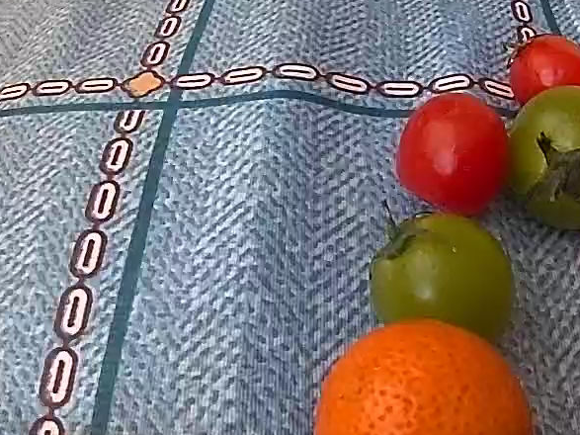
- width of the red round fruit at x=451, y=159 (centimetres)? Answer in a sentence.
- Edge to edge, the red round fruit at x=451, y=159 spans 2.6 centimetres.
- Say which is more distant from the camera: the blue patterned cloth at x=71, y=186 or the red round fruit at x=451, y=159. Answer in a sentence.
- Comparing the blue patterned cloth at x=71, y=186 with the red round fruit at x=451, y=159, the object at greater depth is the blue patterned cloth.
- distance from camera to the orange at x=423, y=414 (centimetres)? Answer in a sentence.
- The orange at x=423, y=414 appears at a camera distance of 8.5 centimetres.
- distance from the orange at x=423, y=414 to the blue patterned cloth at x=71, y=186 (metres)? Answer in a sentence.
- Measured point to point, the orange at x=423, y=414 and the blue patterned cloth at x=71, y=186 are 0.114 metres apart.
